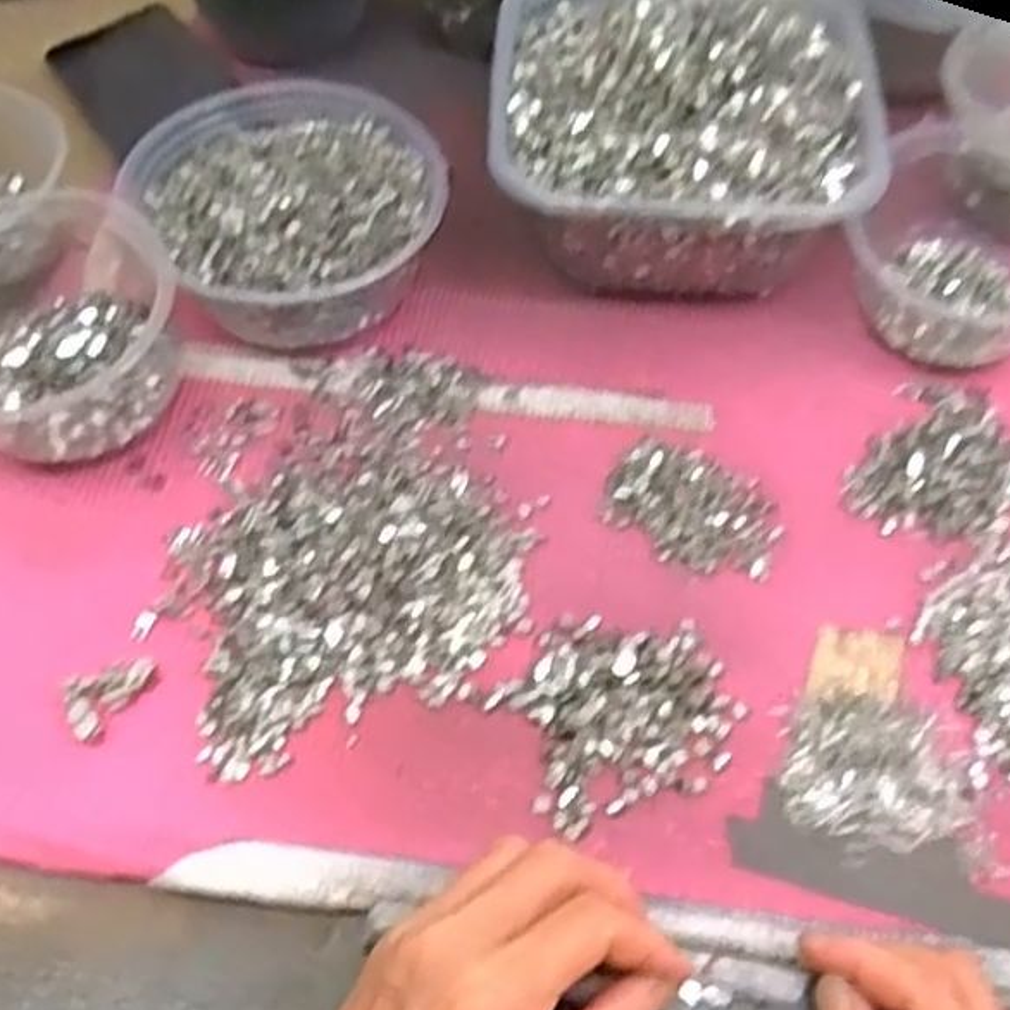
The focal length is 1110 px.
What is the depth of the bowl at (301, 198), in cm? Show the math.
Endpoints: (112, 192), (449, 192)
Actual span ≈ 15.5 cm
Span in pixels = 449 − 112 = 337 px
Depth = focal length × actual span / span in pixels = 1110 × 15.5 / 337 = 51.1 cm
